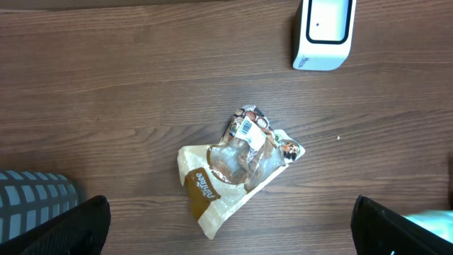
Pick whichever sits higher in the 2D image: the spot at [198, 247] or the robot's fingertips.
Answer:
The robot's fingertips are higher in the 2D image.
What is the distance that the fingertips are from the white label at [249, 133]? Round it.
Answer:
The fingertips are 29 cm from the white label at [249, 133].
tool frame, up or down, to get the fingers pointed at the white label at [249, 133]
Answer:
For pointing at the white label at [249, 133], the required vertical shift in the gripper's own frame is down.
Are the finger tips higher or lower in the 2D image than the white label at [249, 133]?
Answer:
In the 2D image, the finger tips appear lower than the white label at [249, 133].
